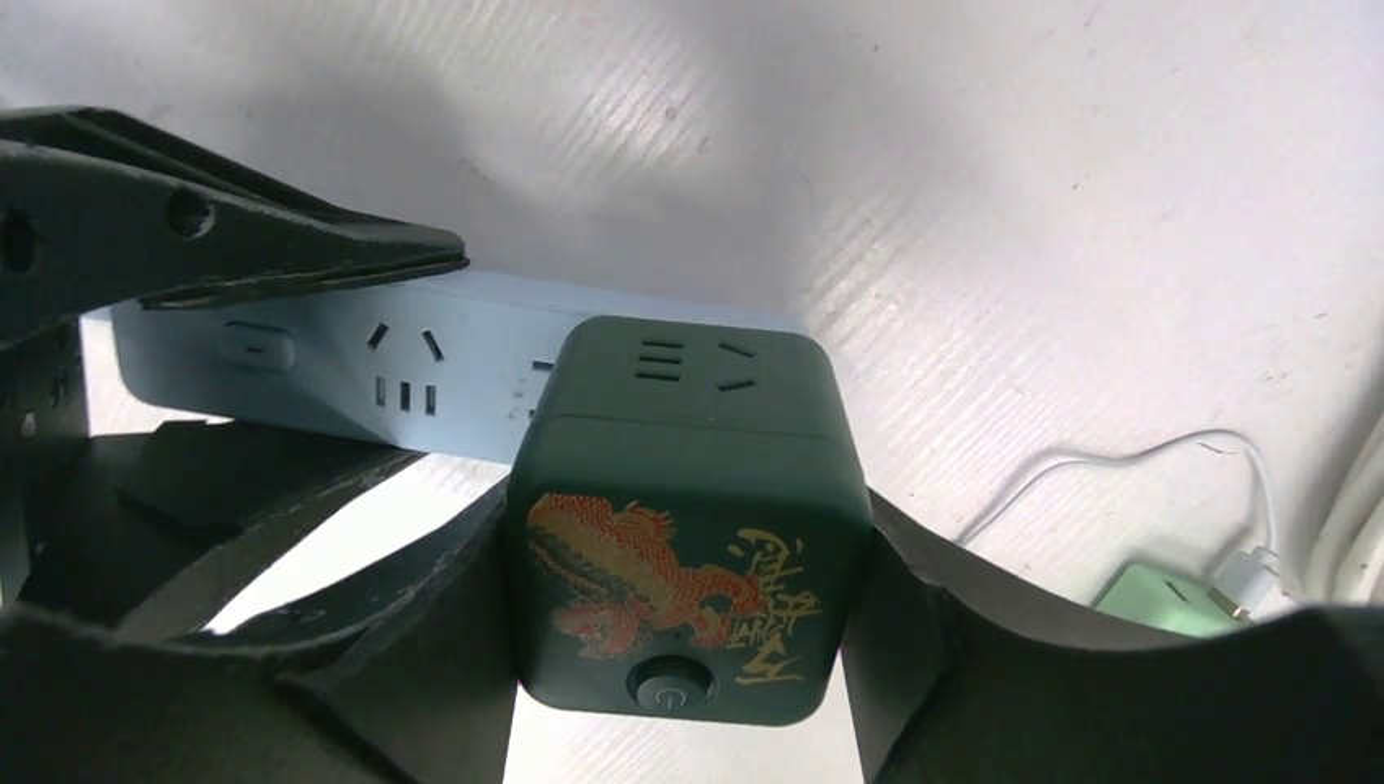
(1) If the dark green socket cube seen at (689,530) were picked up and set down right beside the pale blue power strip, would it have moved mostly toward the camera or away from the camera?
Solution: Away from the camera.
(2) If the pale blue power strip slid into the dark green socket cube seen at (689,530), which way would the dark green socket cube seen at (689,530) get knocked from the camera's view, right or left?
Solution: Right.
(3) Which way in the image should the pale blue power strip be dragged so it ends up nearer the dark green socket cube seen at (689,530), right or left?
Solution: Right.
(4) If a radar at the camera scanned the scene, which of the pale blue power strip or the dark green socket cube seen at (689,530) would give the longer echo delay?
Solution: The pale blue power strip.
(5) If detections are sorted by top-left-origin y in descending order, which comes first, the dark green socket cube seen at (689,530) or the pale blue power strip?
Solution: The dark green socket cube.
